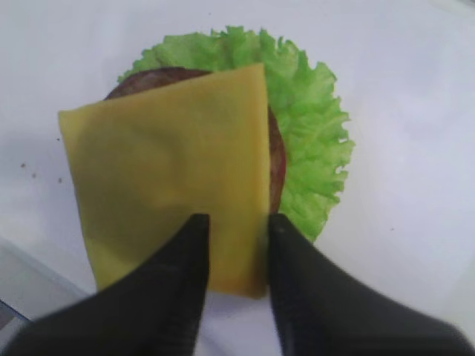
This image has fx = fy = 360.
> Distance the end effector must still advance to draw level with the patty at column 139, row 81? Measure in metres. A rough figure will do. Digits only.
0.05
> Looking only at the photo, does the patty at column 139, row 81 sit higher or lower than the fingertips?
Higher
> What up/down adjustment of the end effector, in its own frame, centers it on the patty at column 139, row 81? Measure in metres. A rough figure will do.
up 0.05
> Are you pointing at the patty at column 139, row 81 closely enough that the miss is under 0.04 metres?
Nope
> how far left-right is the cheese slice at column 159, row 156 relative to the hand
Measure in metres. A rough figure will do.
left 0.03
